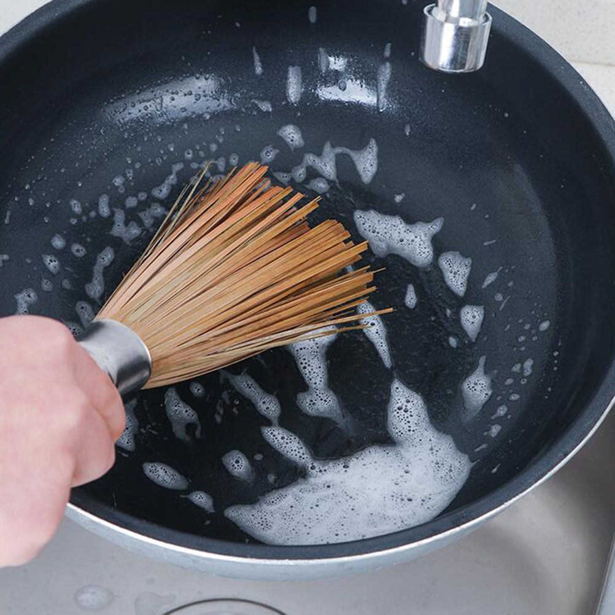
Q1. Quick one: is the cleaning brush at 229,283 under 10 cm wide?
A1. yes

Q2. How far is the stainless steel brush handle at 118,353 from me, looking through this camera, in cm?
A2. 58.9 cm

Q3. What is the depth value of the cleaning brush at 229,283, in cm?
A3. 63.4 cm

